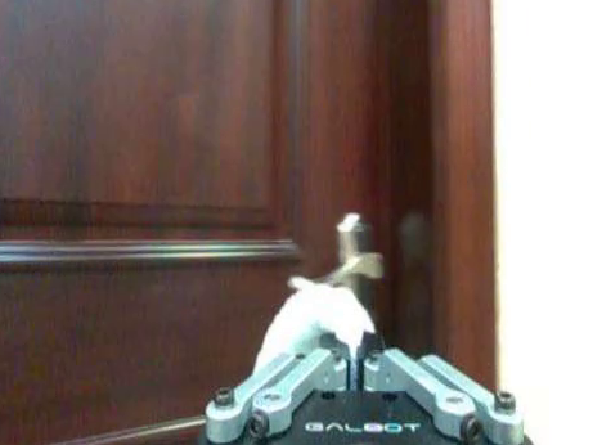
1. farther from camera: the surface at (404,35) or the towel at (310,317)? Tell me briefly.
My answer is the surface at (404,35).
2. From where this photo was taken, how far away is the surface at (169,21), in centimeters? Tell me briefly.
The surface at (169,21) sits about 42.8 centimetres away.
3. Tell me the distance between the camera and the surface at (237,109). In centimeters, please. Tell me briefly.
Roughly 45.0 centimetres from the viewpoint.
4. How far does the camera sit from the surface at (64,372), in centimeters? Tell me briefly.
I'd say 39.1 centimetres.
